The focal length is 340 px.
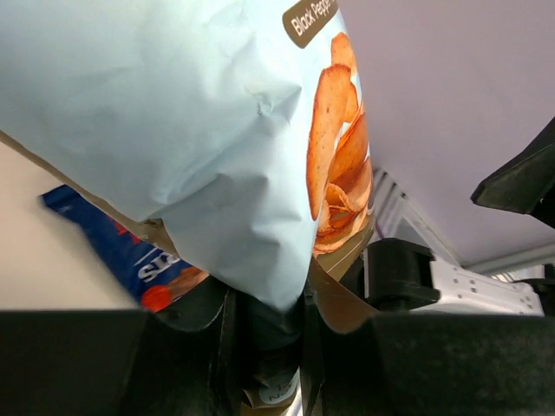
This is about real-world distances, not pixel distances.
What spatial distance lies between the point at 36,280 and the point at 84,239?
5.4 centimetres

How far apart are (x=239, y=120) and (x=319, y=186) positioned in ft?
0.103

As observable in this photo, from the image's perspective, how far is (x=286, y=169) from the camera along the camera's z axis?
0.081 m

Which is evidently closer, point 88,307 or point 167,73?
point 167,73

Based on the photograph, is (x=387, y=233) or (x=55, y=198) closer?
(x=55, y=198)

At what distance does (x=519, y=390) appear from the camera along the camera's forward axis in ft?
0.098

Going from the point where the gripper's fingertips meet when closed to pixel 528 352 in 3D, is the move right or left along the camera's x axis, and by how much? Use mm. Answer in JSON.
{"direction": "right", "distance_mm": 26}

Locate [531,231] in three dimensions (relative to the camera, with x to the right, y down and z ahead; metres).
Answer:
(0.471, 0.039, 0.625)

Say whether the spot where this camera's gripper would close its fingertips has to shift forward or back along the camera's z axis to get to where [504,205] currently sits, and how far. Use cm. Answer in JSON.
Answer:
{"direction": "forward", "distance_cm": 6.7}

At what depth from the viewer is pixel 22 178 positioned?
330 mm

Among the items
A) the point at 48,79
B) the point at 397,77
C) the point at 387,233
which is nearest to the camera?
the point at 48,79

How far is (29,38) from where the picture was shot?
61 mm

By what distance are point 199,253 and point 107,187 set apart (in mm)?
28

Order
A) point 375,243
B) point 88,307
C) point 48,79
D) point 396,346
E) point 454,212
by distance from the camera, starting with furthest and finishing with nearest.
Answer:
1. point 454,212
2. point 375,243
3. point 88,307
4. point 48,79
5. point 396,346

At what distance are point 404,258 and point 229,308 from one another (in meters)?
0.337

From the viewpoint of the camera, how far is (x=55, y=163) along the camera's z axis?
0.250ft

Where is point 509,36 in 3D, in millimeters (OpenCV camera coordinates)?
(324, -245, 469)

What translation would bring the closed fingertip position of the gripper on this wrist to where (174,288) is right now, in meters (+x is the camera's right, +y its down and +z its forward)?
(-0.104, 0.059, 0.195)

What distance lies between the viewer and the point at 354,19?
54.8 centimetres

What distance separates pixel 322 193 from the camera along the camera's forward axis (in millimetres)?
97

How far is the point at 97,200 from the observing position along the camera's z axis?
0.280 ft

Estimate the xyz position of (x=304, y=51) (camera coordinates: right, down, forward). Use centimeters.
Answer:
(0.7, -4.0, 8.5)

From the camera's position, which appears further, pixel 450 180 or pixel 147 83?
pixel 450 180

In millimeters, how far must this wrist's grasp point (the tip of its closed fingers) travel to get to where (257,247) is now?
65

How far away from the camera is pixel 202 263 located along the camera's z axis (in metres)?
0.092

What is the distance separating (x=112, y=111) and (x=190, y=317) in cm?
4.6
